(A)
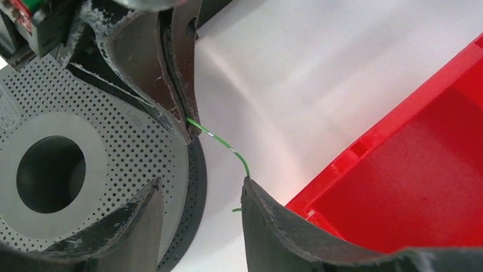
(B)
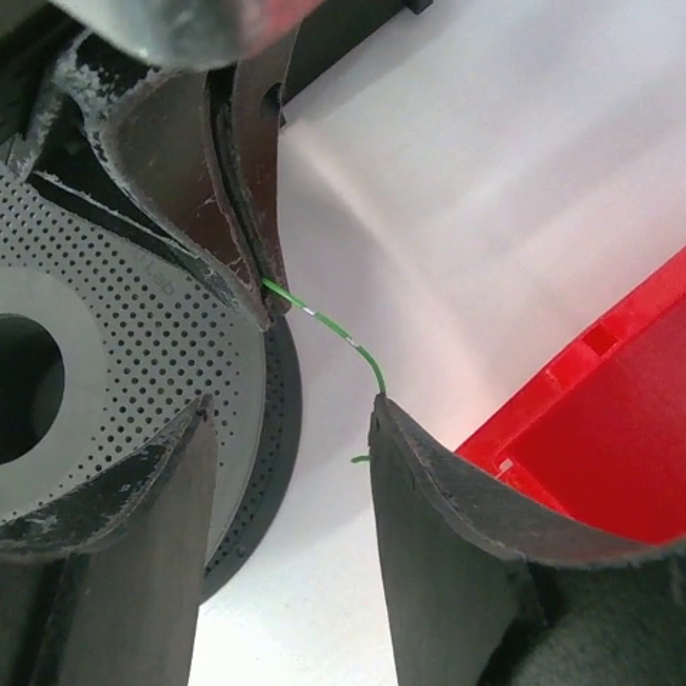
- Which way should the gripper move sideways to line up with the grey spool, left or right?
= left
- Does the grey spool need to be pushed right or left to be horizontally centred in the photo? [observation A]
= right
